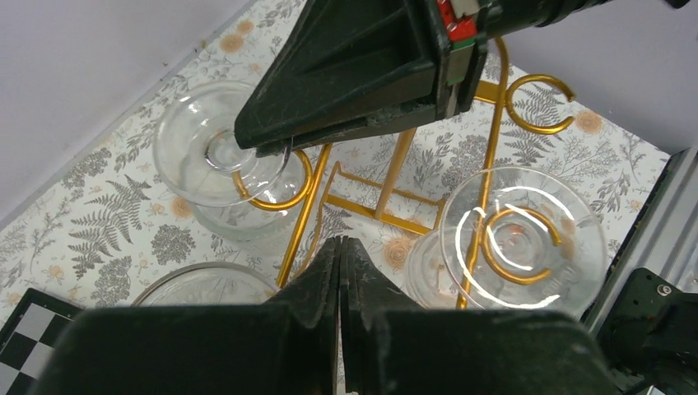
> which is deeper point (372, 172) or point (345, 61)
point (372, 172)
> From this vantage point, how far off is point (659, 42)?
about 455 millimetres
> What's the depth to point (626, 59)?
about 495 millimetres
